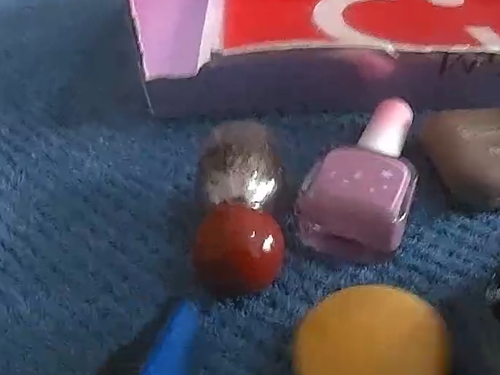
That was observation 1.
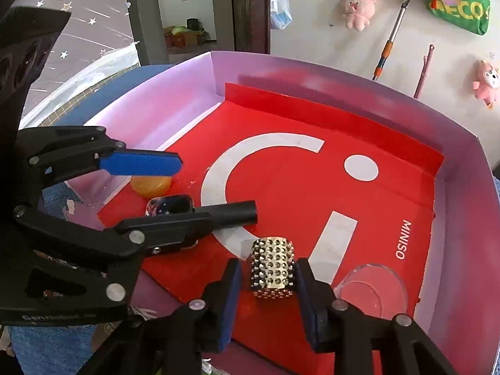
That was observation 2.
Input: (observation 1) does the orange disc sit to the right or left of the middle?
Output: right
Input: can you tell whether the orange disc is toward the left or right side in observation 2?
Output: left
